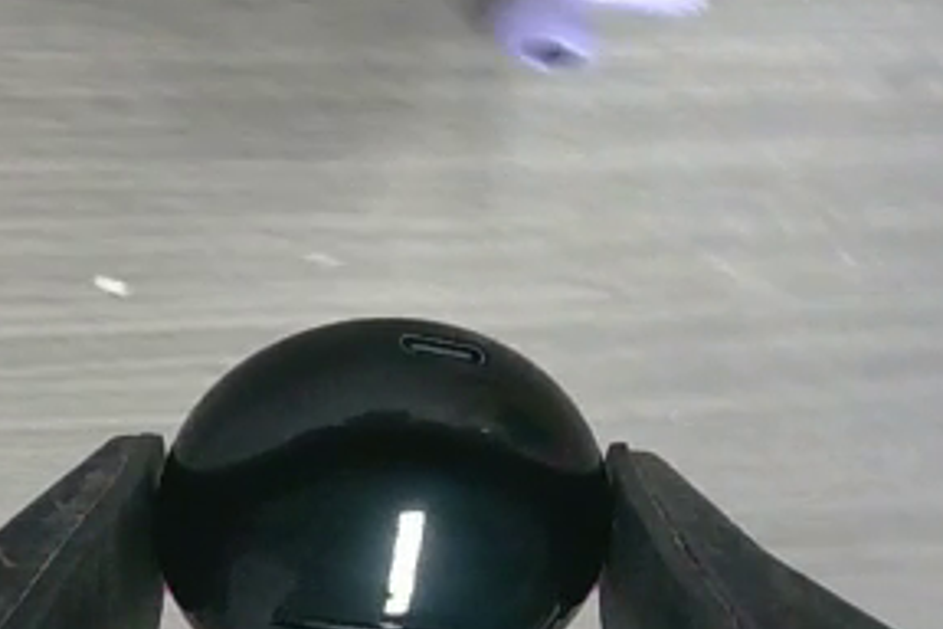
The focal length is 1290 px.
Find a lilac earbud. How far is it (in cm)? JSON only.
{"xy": [538, 4], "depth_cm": 19.5}
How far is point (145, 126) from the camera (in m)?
0.207
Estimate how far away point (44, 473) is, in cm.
23.8
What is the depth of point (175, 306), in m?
0.223
